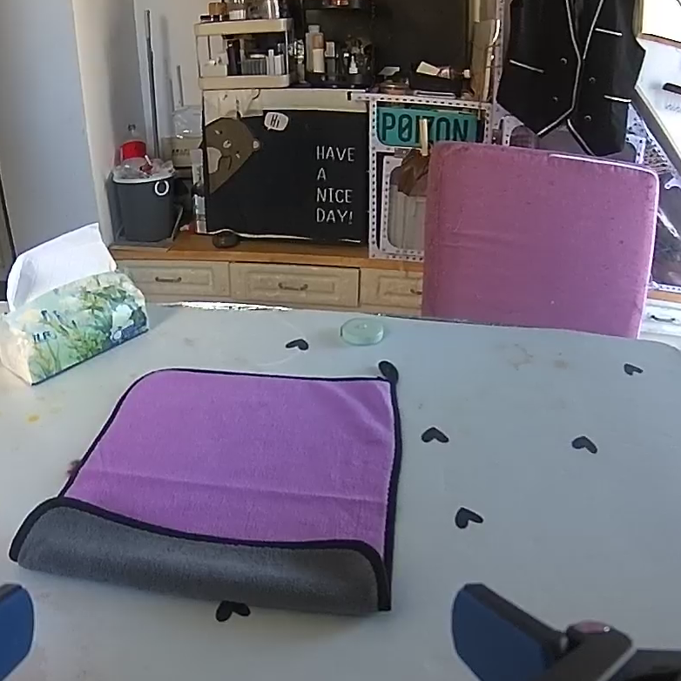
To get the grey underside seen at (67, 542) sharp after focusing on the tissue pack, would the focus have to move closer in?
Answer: yes
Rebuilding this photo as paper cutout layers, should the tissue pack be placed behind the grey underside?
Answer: yes
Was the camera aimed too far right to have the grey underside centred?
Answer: yes
